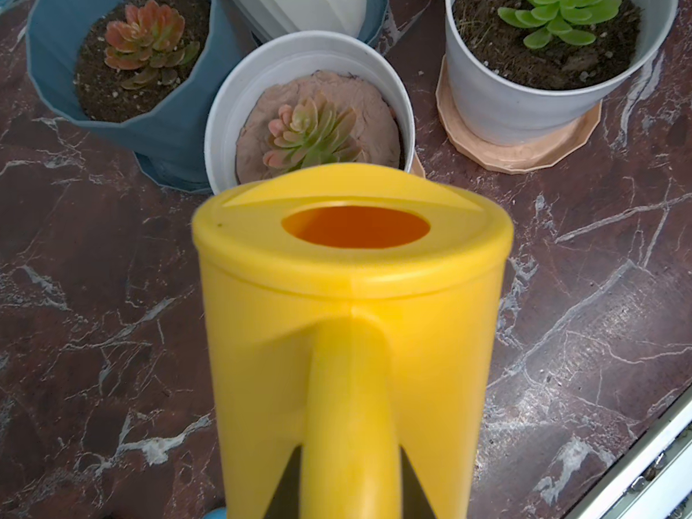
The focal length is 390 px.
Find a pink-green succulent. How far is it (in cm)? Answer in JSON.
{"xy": [311, 132], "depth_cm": 24.6}
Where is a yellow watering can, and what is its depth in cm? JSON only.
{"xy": [351, 315], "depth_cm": 8.2}
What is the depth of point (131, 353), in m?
0.356
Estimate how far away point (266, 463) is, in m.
0.102
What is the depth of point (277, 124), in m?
0.248
